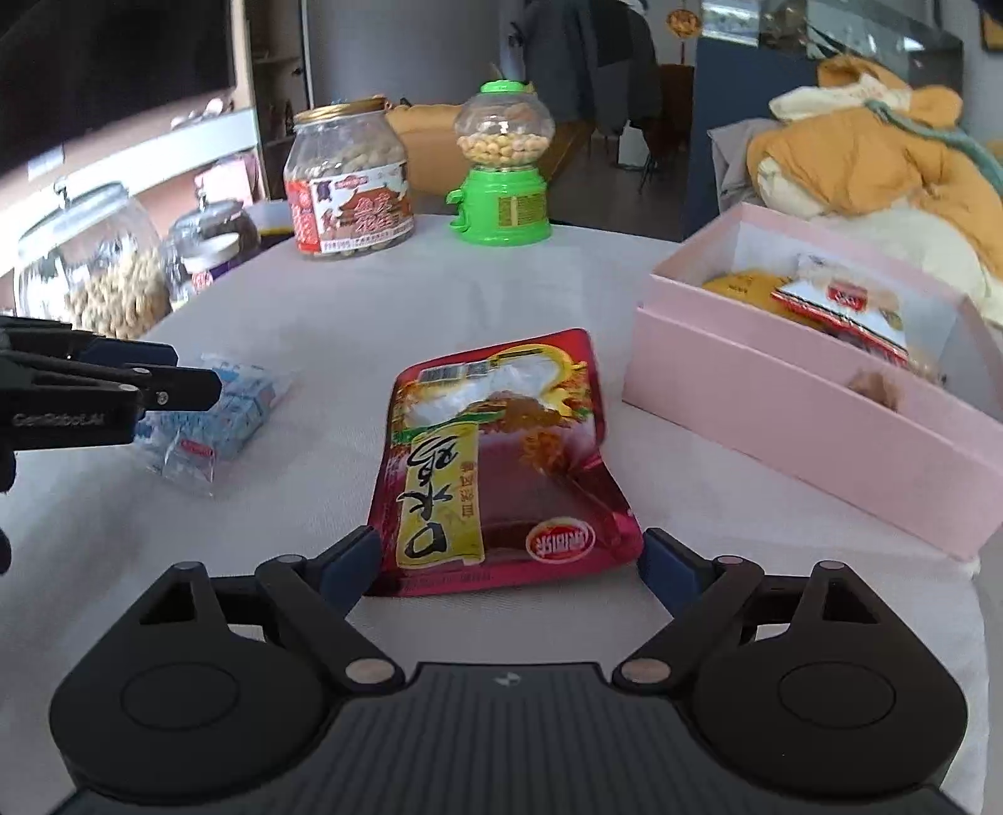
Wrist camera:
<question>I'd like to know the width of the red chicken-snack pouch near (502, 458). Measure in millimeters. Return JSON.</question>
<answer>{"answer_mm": 88}</answer>
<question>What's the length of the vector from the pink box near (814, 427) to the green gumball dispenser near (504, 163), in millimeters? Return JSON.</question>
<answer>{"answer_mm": 316}</answer>
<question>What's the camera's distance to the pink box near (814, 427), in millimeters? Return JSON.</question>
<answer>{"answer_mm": 159}</answer>
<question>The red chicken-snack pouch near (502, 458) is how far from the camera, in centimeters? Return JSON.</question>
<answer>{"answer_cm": 16.9}</answer>
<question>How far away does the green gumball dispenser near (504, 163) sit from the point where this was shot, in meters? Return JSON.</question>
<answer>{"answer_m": 0.349}</answer>
